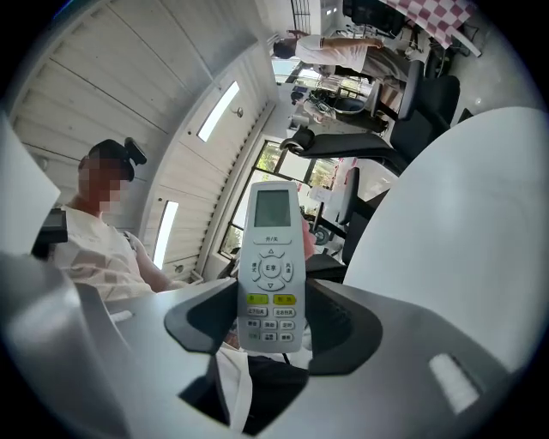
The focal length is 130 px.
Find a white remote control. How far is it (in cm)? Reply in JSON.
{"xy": [271, 268], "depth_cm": 9.0}
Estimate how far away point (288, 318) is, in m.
0.078
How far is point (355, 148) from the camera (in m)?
0.487
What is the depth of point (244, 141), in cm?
327.7
